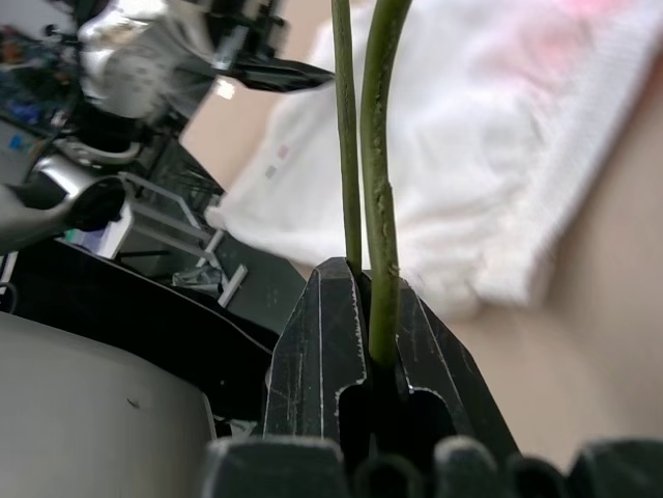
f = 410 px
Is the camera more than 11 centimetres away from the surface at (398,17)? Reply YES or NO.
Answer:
NO
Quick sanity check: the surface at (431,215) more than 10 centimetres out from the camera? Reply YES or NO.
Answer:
YES
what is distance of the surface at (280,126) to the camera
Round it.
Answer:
Roughly 43 centimetres from the viewpoint.
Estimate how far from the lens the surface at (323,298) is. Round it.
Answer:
7 centimetres or so.
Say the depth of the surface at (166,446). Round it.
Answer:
The surface at (166,446) sits about 25 centimetres away.
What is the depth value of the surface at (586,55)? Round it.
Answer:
Looks like 19 centimetres.
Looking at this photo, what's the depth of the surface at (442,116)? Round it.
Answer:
It's roughly 25 centimetres from the lens.
